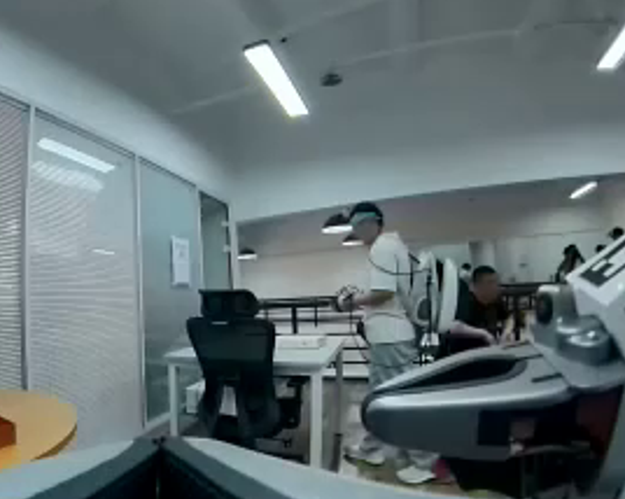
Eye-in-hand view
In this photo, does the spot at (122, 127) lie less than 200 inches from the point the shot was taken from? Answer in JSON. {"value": true}
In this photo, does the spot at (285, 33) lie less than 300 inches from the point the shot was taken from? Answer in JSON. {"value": true}
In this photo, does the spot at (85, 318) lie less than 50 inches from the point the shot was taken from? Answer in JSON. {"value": false}
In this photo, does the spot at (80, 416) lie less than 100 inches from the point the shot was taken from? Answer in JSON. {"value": true}
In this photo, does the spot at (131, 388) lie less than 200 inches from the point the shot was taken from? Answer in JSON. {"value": true}
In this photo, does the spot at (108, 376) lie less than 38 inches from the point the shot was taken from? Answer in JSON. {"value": false}
